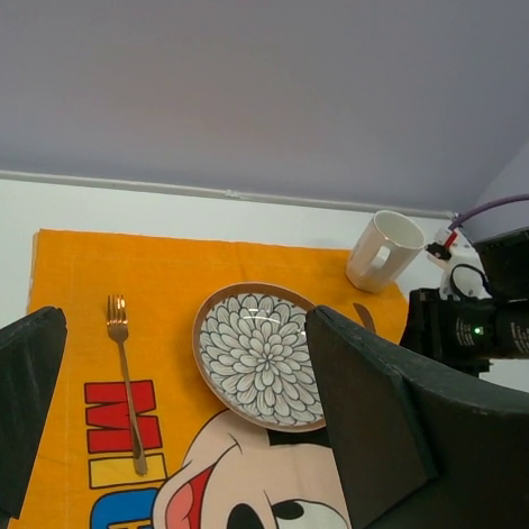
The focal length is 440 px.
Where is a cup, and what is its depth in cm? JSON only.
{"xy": [391, 242], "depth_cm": 60.2}
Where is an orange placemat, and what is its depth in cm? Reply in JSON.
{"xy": [85, 484], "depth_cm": 40.0}
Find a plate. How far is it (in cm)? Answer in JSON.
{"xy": [248, 331], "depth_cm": 56.3}
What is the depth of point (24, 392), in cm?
11.6
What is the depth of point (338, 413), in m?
0.119
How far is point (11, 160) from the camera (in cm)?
67.9
